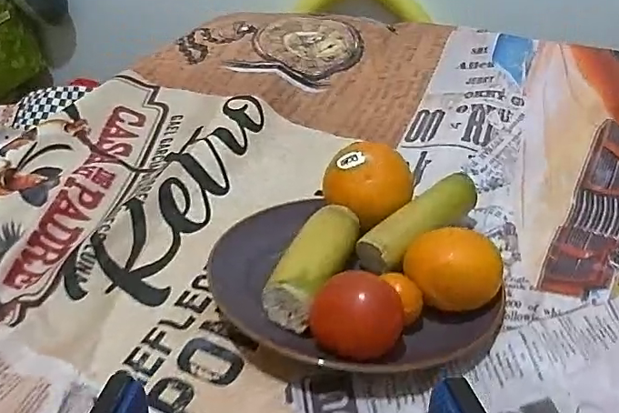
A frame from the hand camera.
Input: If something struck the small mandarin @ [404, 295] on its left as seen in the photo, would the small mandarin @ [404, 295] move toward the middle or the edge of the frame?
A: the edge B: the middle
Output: A: the edge
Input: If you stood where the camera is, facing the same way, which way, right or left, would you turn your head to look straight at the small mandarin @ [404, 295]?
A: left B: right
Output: B: right
